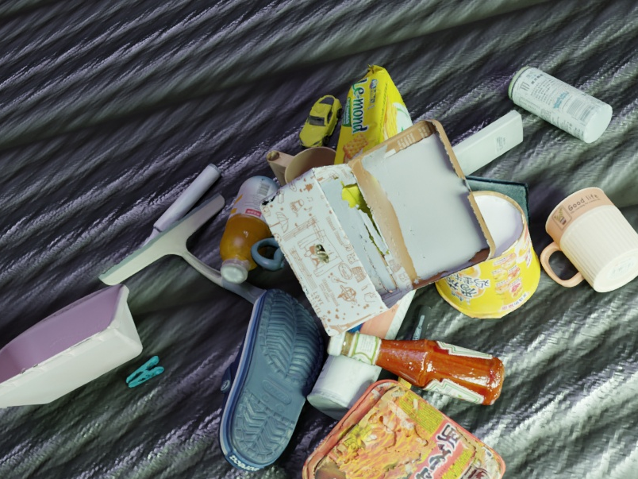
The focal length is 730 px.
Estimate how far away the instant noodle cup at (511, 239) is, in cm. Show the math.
Opposite edges: (516, 201), (469, 316)
True span parallel to the image plane ≈ 15.8 cm
Apparent span = sqrt((516 - 469)^2 + (316 - 201)^2) = 124 px
Distance from the camera = focal length * true span / apparent span = 730 * 15.8 / 124 = 93.0 cm
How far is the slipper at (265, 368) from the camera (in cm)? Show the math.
Opposite edges: (299, 301), (233, 465)
True span parallel to the image plane ≈ 22.3 cm
Apparent span = sqrt((299 - 233)^2 + (465 - 301)^2) = 177 px
Distance from the camera = focal length * true span / apparent span = 730 * 22.3 / 177 = 92.0 cm
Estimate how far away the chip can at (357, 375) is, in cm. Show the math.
Opposite edges: (414, 292), (310, 404)
True span parallel to the image plane ≈ 19.3 cm
Apparent span = sqrt((414 - 310)^2 + (404 - 292)^2) = 153 px
Distance from the camera = focal length * true span / apparent span = 730 * 19.3 / 153 = 92.1 cm
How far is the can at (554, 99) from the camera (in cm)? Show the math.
Opposite edges: (511, 79), (607, 128)
True span parallel to the image plane ≈ 15.5 cm
Apparent span = sqrt((607 - 511)^2 + (128 - 79)^2) = 108 px
Distance from the camera = focal length * true span / apparent span = 730 * 15.5 / 108 = 104.8 cm
